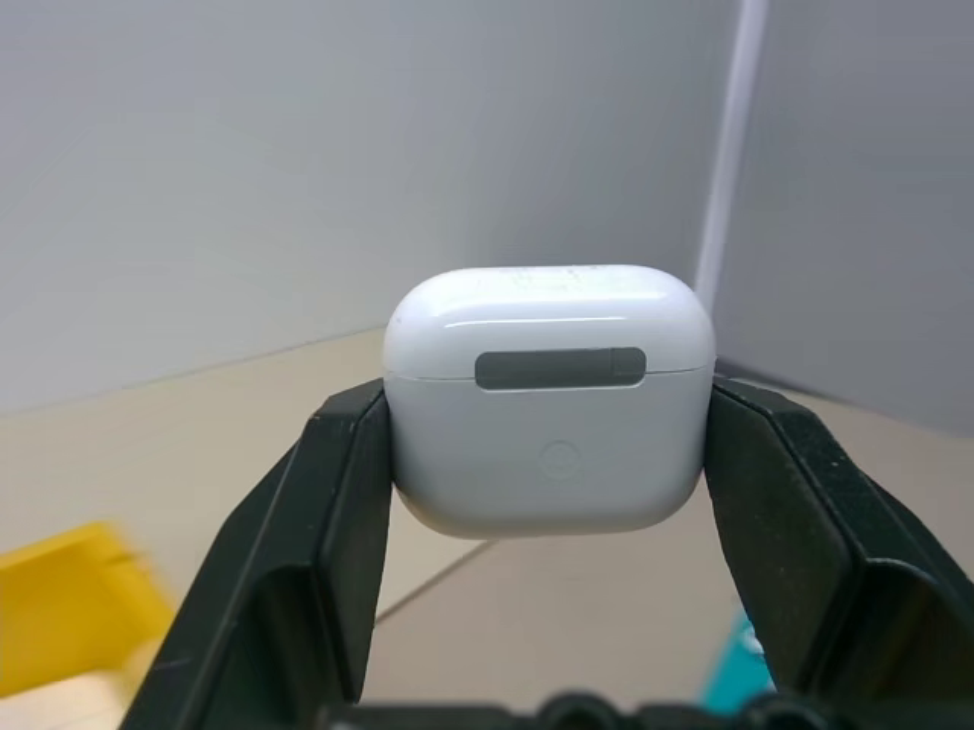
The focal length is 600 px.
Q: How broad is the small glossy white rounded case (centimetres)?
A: 5
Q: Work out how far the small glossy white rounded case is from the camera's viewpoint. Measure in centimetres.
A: 9
